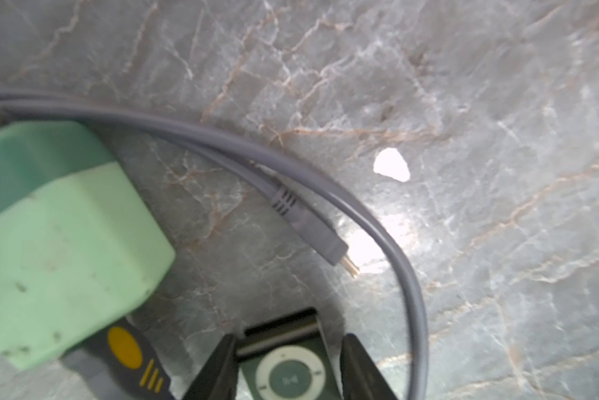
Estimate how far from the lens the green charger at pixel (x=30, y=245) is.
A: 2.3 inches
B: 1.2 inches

A

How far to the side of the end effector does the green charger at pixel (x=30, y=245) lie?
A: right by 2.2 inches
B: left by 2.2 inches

B

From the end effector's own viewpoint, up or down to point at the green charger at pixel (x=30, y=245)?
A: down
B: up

B

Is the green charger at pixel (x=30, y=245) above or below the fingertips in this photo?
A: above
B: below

A

